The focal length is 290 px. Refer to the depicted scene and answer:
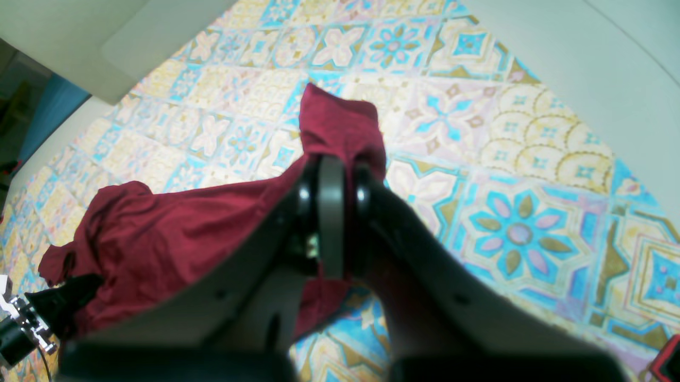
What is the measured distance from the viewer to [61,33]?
0.594 m

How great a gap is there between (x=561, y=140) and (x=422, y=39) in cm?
19.8

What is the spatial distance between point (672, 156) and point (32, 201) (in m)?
1.157

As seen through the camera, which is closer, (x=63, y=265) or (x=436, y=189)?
(x=436, y=189)

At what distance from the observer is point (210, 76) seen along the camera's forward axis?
0.555m

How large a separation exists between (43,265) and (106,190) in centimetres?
21.3

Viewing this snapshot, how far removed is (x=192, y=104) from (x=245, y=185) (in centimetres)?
27.7

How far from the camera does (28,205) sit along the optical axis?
0.738 m

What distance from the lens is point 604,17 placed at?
260mm

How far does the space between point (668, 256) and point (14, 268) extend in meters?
1.025

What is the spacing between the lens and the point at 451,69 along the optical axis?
0.311 meters

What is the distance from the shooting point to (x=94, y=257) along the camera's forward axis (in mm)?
470

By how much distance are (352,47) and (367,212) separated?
37.6 cm

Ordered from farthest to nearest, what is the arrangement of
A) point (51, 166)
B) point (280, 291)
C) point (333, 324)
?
point (51, 166)
point (333, 324)
point (280, 291)

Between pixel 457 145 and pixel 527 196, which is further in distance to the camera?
pixel 457 145

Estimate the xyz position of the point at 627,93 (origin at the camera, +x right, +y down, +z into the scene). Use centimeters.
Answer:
(22.8, -7.8, 22.7)

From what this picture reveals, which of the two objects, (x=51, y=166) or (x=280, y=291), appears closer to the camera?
(x=280, y=291)

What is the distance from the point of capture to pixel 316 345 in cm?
25.7

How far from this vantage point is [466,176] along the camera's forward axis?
258 millimetres

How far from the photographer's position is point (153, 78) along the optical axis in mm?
680

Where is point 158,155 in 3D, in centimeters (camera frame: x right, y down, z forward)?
(-32.8, -6.4, 52.2)

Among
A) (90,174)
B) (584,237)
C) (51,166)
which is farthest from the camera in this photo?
(51,166)

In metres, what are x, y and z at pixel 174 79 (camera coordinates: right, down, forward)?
(-0.357, -0.240, 0.624)
